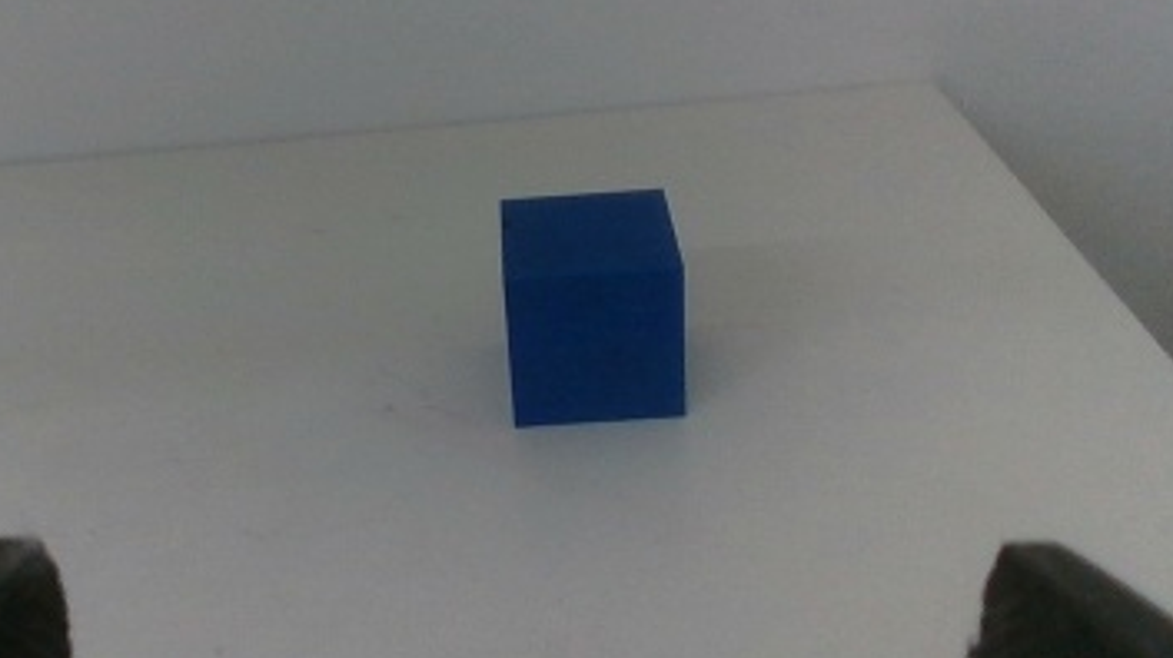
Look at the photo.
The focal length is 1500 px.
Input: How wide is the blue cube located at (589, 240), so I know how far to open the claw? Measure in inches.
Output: 2.0 in.
